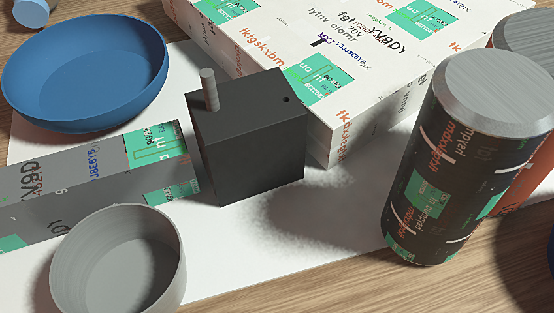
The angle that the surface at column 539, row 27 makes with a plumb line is 90°.
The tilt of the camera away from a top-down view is 37°.
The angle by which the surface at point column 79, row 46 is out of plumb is 43°.
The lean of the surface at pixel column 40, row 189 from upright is 90°.
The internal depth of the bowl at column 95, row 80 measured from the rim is 28 mm.
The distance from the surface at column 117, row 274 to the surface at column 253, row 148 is 116 mm.
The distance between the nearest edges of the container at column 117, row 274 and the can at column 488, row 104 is 124 mm.
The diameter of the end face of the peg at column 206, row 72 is 8 mm.
